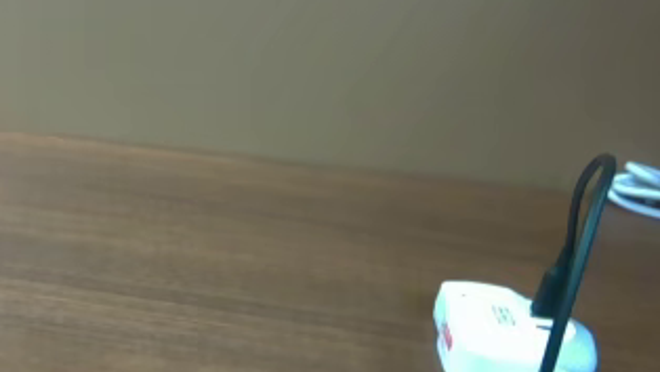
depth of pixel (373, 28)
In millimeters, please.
About 595 mm.
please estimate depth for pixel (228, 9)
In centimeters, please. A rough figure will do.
Around 58 cm.
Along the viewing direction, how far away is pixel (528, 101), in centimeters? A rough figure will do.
64 cm, roughly.
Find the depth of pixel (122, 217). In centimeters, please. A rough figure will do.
Looks like 50 cm.
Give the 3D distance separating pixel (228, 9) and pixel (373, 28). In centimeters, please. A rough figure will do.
I get 12 cm.
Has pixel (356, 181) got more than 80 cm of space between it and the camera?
No
